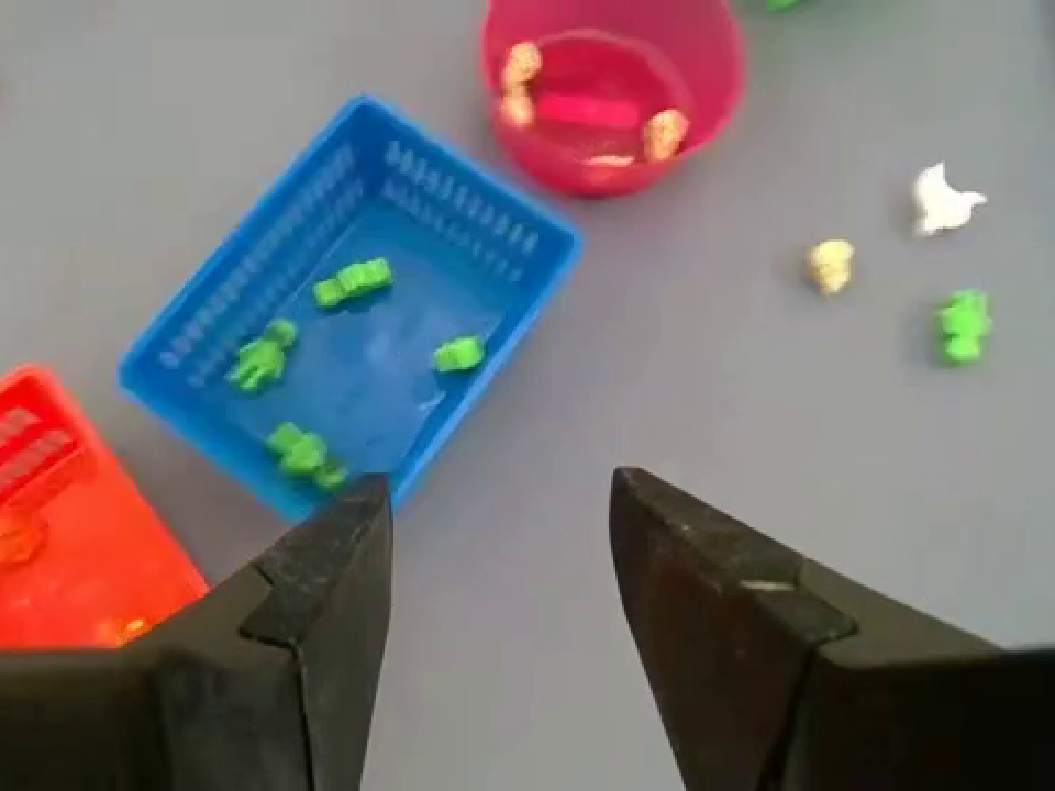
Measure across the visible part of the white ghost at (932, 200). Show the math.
Real size ≈ 2.8 cm
Edges: (915, 186), (964, 225)
Size in pixels = √((964 - 915)² + (225 - 186)²) = 63 px
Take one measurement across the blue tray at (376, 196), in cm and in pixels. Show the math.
Real size ≈ 15.1 cm
Edges: (231, 472), (470, 162)
Size in pixels = √((470 - 231)² + (472 - 162)²) = 391 px
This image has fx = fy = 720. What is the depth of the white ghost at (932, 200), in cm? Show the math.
Distance = focal length × real size / size in pixels = 720 × 2.8 / 63 = 32.0 cm
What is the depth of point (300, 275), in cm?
32.3
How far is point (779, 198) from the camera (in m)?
0.348
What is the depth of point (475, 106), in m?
0.357
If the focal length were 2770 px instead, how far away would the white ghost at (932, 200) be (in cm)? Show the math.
Distance = focal length × real size / size in pixels = 2770 × 2.8 / 63 = 123.1 cm
